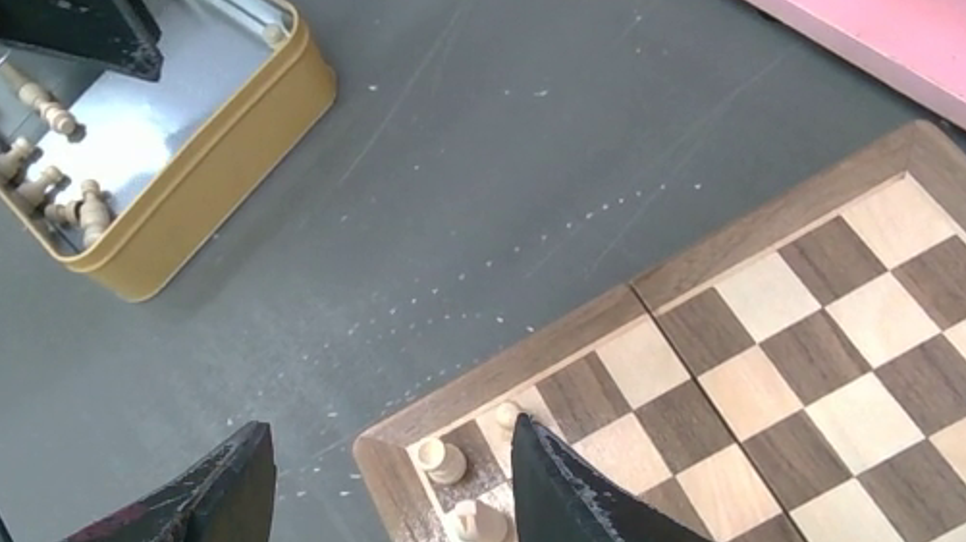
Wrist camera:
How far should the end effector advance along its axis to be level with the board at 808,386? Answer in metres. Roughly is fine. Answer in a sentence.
The board at 808,386 lies ahead of the gripper tips, along the gripper axis, by 0.10 m.
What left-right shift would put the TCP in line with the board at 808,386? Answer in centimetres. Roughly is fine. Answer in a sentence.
The arm's lateral step to align the jaws with the board at 808,386 is 16 cm right.
